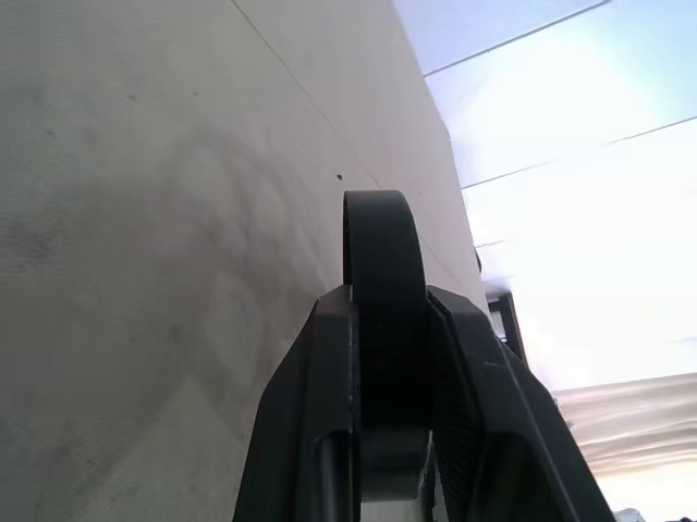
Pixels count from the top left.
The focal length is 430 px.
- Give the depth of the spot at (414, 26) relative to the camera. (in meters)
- ~0.611 meters
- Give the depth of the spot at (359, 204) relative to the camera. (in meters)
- ~0.103 meters
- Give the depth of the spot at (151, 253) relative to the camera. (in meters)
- ~0.101 meters
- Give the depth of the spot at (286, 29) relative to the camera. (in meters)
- ~0.212 meters
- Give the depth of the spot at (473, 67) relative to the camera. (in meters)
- ~0.691 meters
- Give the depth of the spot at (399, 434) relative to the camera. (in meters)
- ~0.080 meters
